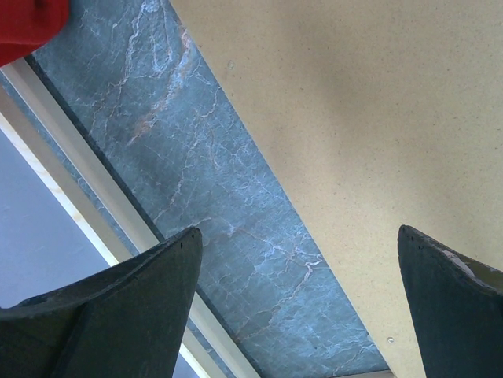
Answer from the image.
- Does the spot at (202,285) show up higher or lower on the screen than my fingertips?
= lower
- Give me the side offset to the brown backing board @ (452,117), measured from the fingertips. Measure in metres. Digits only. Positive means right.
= 0.087
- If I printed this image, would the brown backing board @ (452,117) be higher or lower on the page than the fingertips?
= higher
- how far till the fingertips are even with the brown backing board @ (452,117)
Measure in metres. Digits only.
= 0.073
